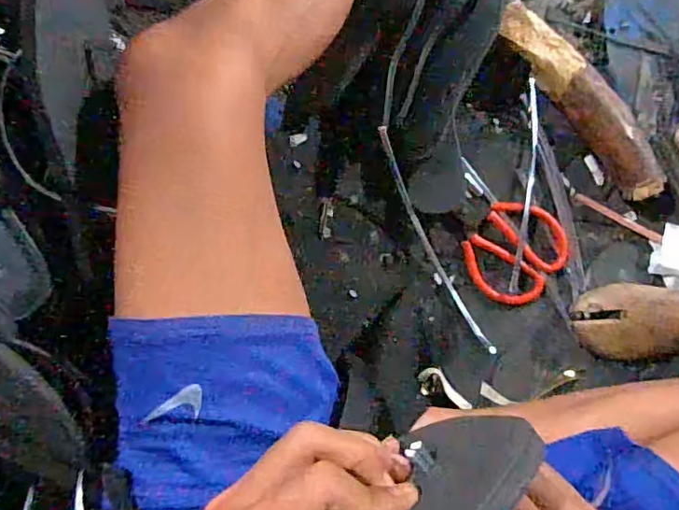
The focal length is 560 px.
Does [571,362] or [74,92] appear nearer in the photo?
[74,92]

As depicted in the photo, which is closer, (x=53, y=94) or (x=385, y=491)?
(x=385, y=491)

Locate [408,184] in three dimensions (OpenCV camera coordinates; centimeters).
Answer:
(7.8, -7.7, 60.0)

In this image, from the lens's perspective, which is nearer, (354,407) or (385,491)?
(385,491)

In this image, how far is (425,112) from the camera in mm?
593

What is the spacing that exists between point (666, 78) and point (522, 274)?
292mm

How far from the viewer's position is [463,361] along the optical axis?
2.011 ft

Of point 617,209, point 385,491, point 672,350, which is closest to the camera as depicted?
point 385,491

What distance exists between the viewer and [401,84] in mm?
585

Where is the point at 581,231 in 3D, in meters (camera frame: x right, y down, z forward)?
(0.279, -0.027, 0.613)

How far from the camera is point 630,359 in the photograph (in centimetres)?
57.2

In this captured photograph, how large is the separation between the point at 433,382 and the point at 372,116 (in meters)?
0.29

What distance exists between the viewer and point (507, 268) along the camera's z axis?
610 millimetres

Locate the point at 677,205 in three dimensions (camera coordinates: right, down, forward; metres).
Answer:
(0.382, -0.055, 0.591)

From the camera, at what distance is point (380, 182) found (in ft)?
1.98

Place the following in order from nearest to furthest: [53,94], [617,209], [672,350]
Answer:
[53,94] < [672,350] < [617,209]

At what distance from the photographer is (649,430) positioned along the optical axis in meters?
0.47

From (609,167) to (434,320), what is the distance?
0.26 metres

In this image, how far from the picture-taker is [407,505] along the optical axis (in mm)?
239

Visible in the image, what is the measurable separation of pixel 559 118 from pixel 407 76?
17.8 centimetres

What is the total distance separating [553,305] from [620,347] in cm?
8.1

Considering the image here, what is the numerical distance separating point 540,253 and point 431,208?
0.13 meters

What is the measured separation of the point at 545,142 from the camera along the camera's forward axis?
0.60 m
